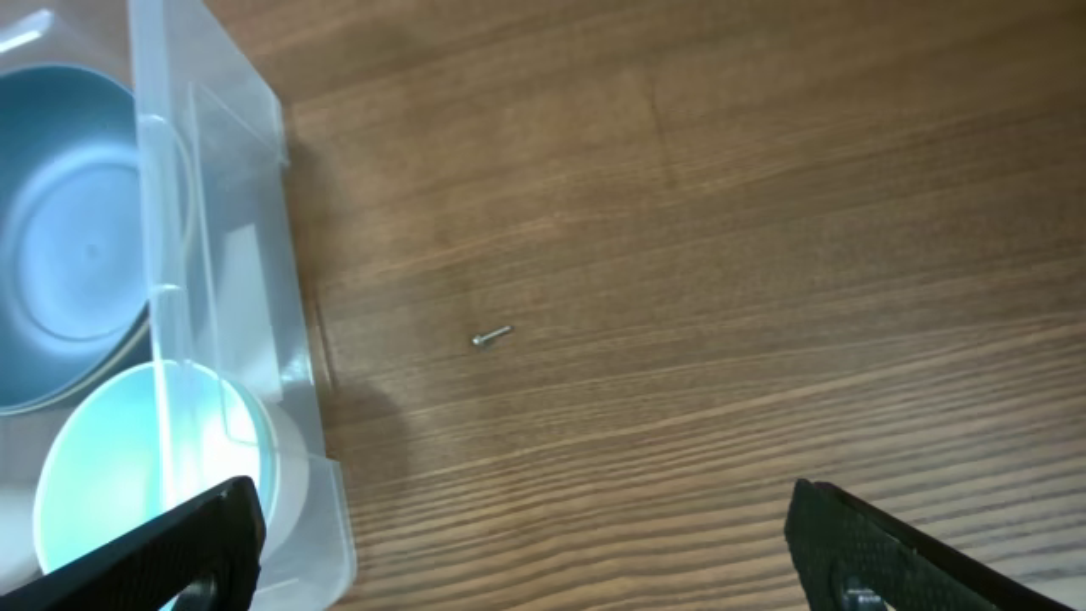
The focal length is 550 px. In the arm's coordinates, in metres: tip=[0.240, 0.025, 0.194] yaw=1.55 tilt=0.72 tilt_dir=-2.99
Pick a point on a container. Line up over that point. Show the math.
Container: at (212, 263)
Where the gripper would land: (598, 477)
Error right in the picture ≈ -0.168 m
Error up in the picture ≈ 0.093 m
Picture right, in the arm's axes = (cos(yaw), sin(yaw)) = (cos(1.55), sin(1.55)) = (0.021, 1.000)
Picture up, in the arm's axes = (-sin(yaw), cos(yaw)) = (-1.000, 0.021)
Move = error right · picture right + error up · picture up = -0.168 · (0.021, 1.000) + 0.093 · (-1.000, 0.021) = (-0.097, -0.166) m
Target = tip + move = (0.240, 0.025) + (-0.097, -0.166) = (0.143, -0.141) m
Length of the move = √((-0.097)² + (-0.166)²) = 0.192 m
Lined up to begin with (within 0.02 m)? 0.192 ≥ 0.02, so no
